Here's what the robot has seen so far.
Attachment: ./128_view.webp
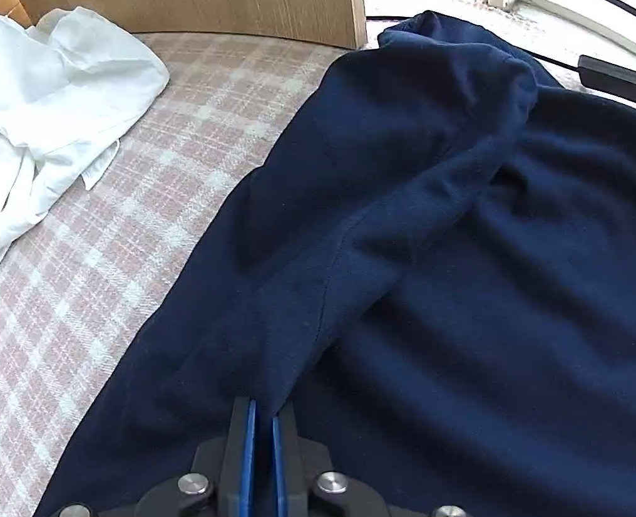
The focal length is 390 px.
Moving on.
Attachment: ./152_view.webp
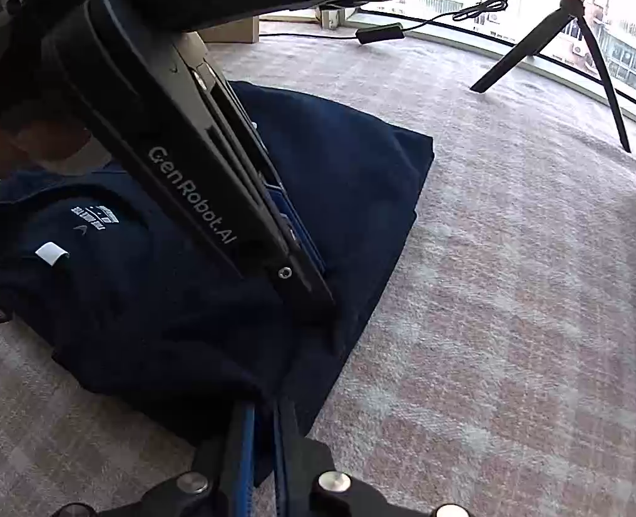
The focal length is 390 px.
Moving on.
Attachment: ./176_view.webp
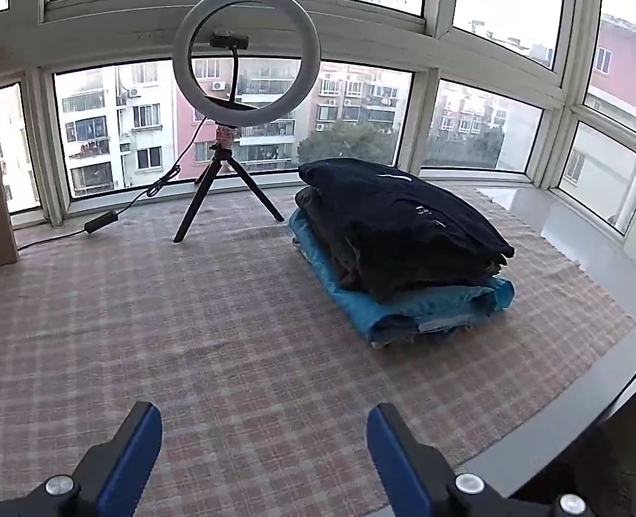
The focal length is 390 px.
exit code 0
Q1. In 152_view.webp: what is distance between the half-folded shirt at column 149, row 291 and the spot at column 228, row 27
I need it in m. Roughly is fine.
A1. 0.47 m.

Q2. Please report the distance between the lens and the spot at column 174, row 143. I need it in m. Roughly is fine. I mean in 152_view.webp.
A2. 0.08 m.

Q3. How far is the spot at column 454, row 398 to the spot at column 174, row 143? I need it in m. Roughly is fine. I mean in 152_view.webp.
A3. 0.15 m.

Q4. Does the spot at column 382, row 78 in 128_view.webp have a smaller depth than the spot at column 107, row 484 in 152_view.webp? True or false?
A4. False.

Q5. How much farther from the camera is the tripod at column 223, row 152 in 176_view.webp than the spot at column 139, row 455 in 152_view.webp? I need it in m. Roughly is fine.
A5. 0.50 m.

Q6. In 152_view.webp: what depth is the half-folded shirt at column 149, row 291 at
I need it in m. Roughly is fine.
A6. 0.16 m.

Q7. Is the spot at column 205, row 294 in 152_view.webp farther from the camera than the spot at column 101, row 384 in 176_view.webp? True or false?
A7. False.

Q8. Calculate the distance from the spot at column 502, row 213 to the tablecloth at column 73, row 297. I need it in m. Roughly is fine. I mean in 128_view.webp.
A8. 0.26 m.

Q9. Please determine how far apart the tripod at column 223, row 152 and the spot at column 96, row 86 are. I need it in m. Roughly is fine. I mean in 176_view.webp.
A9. 0.32 m.

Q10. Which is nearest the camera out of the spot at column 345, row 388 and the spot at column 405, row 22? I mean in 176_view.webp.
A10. The spot at column 345, row 388.

